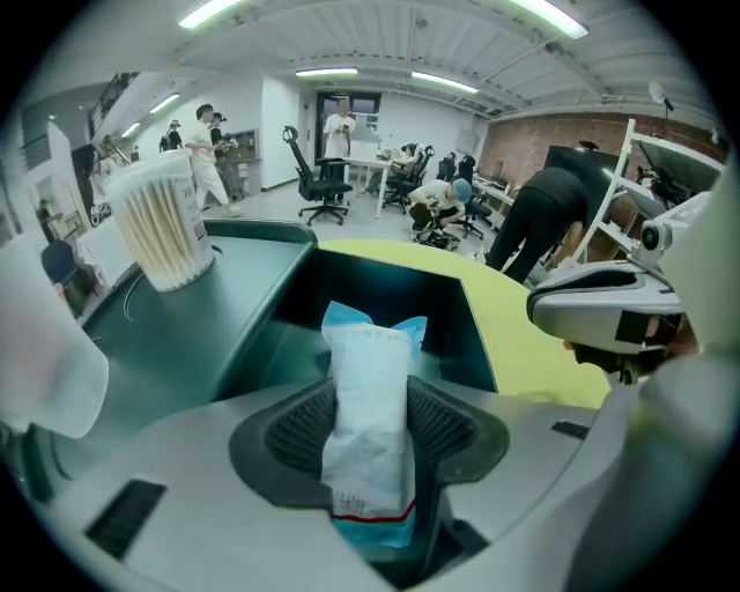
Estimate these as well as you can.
<question>Taking depth into account, what's the distance between the surface at 275,207 and the surface at 465,234? I need it in feet. Digits only.</question>
<answer>10.3</answer>
<question>Tell me if the surface at 345,226 is beyond 5ft from the camera. Reply YES or NO.</question>
<answer>YES</answer>
<question>How far do you reckon the surface at 419,146 is from the surface at 413,229? I need it in feet. Digits only.</question>
<answer>6.6</answer>
<question>Between the surface at 419,146 and the surface at 413,229, which is at greater depth?</question>
<answer>surface at 419,146</answer>
<question>How far is the surface at 508,175 from where the picture was taken? I need it in feet. Digits only.</question>
<answer>9.7</answer>
<question>Between the surface at 378,219 and the surface at 345,226, how far is it? I need it in feet. Digits only.</question>
<answer>2.0</answer>
